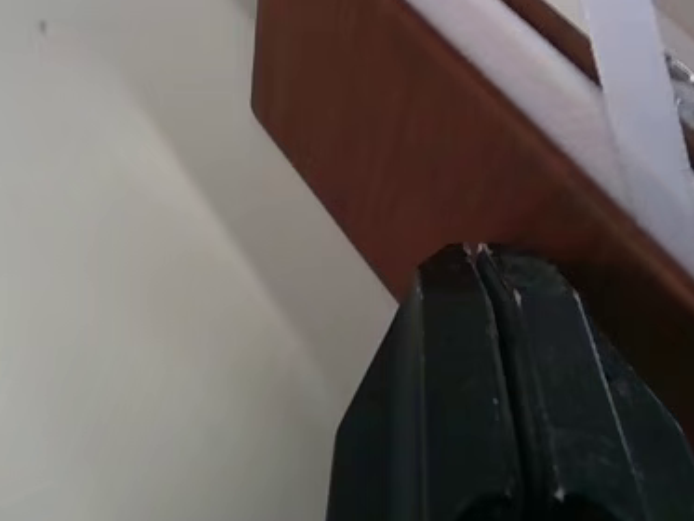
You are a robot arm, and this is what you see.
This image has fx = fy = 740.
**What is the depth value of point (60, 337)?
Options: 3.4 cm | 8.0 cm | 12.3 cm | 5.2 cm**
12.3 cm

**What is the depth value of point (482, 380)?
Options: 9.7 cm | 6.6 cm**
6.6 cm

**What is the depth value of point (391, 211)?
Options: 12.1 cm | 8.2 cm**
12.1 cm

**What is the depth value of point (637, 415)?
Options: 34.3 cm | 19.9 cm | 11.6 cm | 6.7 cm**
6.7 cm

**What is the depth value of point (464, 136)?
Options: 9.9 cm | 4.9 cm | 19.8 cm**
9.9 cm

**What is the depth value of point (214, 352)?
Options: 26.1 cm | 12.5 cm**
12.5 cm

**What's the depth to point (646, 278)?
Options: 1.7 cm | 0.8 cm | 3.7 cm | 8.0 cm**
8.0 cm

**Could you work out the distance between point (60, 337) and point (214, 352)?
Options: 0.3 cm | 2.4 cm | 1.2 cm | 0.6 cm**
2.4 cm

